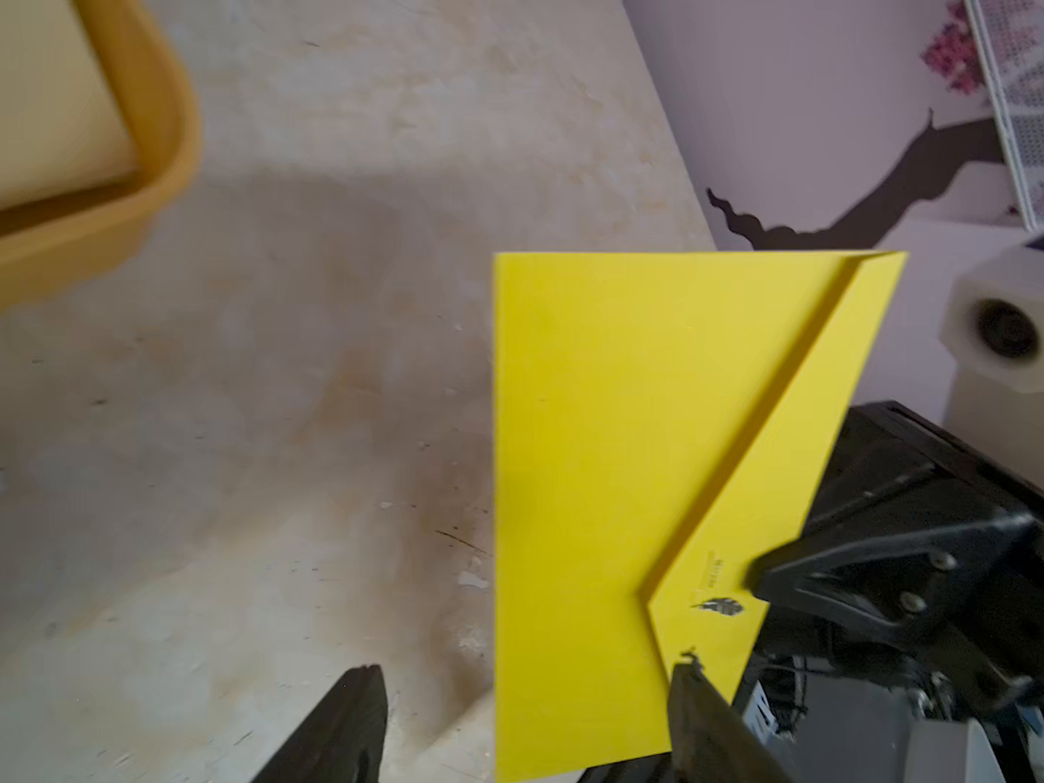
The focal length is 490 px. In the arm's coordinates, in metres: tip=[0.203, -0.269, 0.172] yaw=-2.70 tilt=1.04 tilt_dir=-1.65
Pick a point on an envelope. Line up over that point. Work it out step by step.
Envelope: at (604, 491)
Going straight down, the gripper lands at: (273, 657)
Offset right in the image ≈ 0.042 m
Offset up in the image ≈ 0.047 m
Image right, in the arm's axes = (cos(yaw), sin(yaw)) = (cos(-2.70), sin(-2.70)) = (-0.904, -0.427)
Image up, in the arm's axes = (-sin(yaw), cos(yaw)) = (0.427, -0.904)
Move = offset right × image right + offset up × image up = 0.042 × (-0.904, -0.427) + 0.047 × (0.427, -0.904) = (-0.018, -0.060) m
Target = tip + move = (0.203, -0.269) + (-0.018, -0.060) = (0.185, -0.329) m
Distance to move = √((-0.018)² + (-0.060)²) = 0.063 m
Lined up to begin with (within 0.02 m)? 0.063 ≥ 0.02, so no
